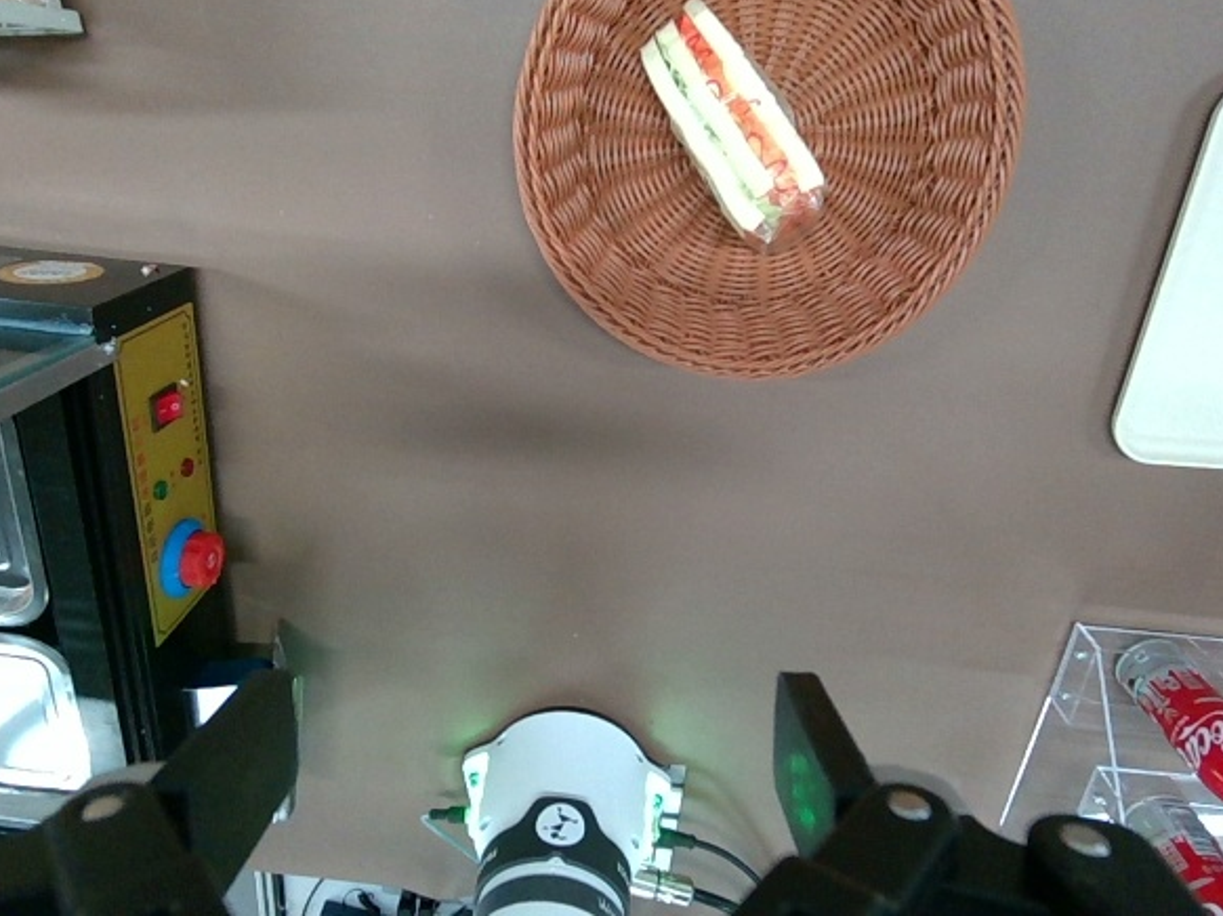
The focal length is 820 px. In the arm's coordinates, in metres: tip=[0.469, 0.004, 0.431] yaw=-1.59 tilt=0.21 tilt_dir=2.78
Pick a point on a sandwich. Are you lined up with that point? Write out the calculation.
Sandwich: at (734, 116)
Spot straight below the gripper: (623, 283)
Error right in the picture ≈ 0.062 m
Error up in the picture ≈ 0.104 m
Picture right, in the arm's axes = (cos(yaw), sin(yaw)) = (cos(-1.59), sin(-1.59)) = (-0.019, -1.000)
Picture up, in the arm's axes = (-sin(yaw), cos(yaw)) = (1.000, -0.019)
Move = error right * picture right + error up * picture up = 0.062 * (-0.019, -1.000) + 0.104 * (1.000, -0.019) = (0.103, -0.064) m
Goal = tip + move = (0.469, 0.004) + (0.103, -0.064) = (0.572, -0.060) m
Length of the move = sqrt(0.103^2 + (-0.064)^2) = 0.121 m
Lined up (within 0.02 m)? 0.121 >= 0.02, so no
